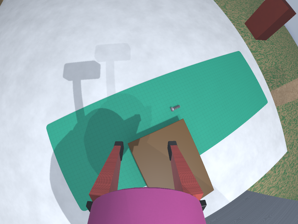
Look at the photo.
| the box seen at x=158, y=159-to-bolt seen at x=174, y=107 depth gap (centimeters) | 5 |
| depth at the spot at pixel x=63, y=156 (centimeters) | 26 |
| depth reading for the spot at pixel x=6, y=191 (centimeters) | 21 |
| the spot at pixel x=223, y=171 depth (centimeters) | 31 |
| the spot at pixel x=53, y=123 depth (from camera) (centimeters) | 27 |
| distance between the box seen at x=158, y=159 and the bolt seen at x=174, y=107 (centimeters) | 12 |
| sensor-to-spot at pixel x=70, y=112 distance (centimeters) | 29 |
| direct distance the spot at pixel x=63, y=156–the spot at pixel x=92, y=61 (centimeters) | 23 |
